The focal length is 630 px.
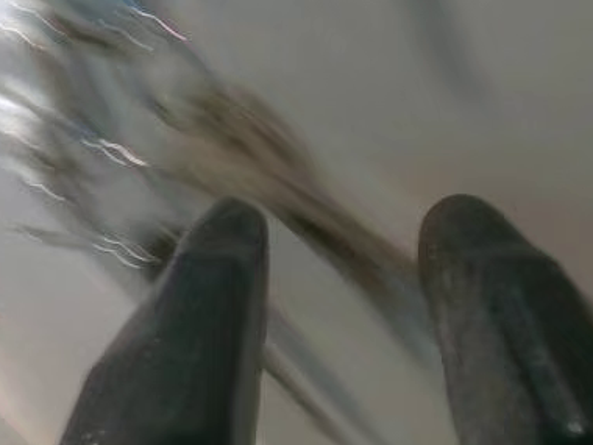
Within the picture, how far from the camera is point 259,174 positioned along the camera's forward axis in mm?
137

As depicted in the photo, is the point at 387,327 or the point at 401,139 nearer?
the point at 401,139

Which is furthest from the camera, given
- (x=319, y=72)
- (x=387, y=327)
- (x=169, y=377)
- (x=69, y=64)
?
(x=69, y=64)

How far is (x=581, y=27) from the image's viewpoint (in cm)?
7.2

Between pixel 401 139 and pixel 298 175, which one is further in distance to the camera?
pixel 298 175

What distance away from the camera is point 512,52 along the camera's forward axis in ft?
0.262

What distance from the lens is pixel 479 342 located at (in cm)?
7.4

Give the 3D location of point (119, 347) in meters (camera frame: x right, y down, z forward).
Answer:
(-0.018, 0.013, 0.066)

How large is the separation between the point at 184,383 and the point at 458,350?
0.038 metres

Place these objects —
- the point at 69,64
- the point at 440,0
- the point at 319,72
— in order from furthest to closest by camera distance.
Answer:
1. the point at 69,64
2. the point at 319,72
3. the point at 440,0

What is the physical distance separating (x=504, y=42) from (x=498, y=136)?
0.047 feet

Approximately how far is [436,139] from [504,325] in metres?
0.037

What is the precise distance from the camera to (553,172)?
8.6 centimetres

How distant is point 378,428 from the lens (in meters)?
0.175

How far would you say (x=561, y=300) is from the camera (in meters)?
0.071

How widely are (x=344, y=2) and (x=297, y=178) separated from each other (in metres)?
0.041

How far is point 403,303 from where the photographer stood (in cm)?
12.6

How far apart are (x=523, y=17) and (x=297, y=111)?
48 millimetres

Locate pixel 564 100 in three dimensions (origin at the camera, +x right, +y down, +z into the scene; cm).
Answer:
(3.4, -1.5, 7.9)

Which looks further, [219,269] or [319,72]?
[319,72]

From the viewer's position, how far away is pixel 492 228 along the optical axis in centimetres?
8.9

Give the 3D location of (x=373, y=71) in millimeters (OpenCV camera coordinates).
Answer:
(12, -23, 97)

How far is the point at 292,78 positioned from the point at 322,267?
0.145 feet
